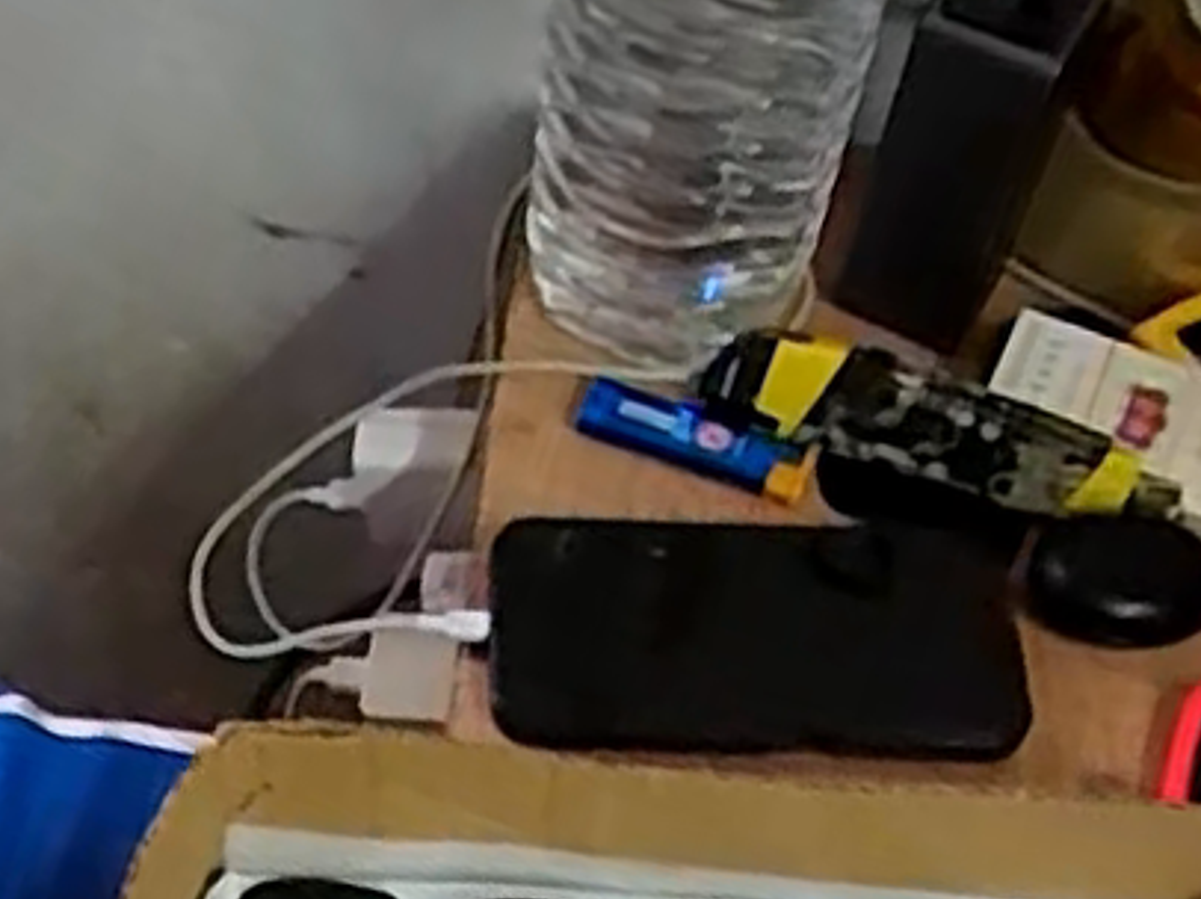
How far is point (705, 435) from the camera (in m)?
0.610
